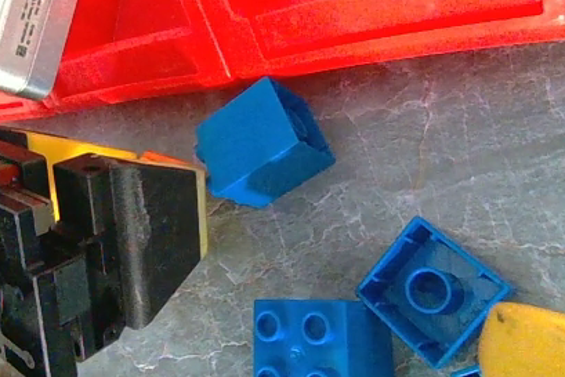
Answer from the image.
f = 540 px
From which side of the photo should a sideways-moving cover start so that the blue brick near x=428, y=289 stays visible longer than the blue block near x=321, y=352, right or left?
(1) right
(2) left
2
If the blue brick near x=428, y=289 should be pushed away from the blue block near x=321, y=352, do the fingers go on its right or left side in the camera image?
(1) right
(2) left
2
